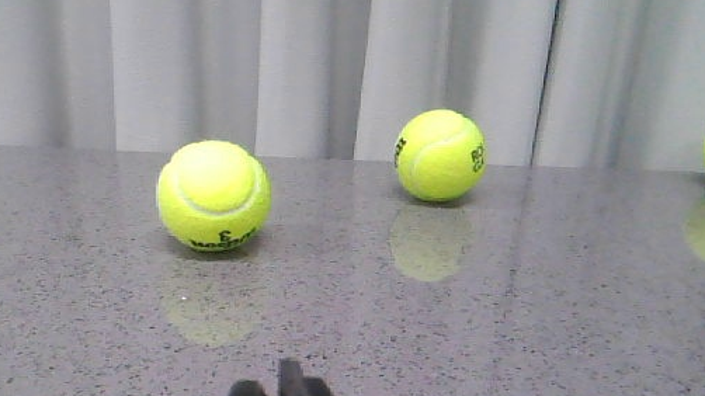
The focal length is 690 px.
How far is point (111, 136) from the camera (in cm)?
63.3
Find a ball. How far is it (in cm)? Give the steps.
Position in the image: (440, 145)
Endpoints: (393, 155), (485, 155)
Span in pixels = 485 - 393 = 92 px
Physical span ≈ 6.3 cm
Depth = focal length * physical span / span in pixels = 690 * 6.3 / 92 = 47.2 cm
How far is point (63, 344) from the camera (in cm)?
30.4
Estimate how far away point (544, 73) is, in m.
0.595
